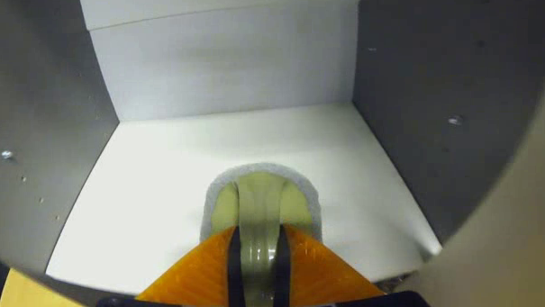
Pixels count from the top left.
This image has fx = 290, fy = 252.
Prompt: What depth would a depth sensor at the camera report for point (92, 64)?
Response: 30.1 centimeters.

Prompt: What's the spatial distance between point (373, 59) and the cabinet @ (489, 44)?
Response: 18.1 centimeters.

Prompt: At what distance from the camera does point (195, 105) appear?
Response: 37.7 centimeters.

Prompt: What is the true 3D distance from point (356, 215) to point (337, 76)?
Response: 21.6 centimeters.

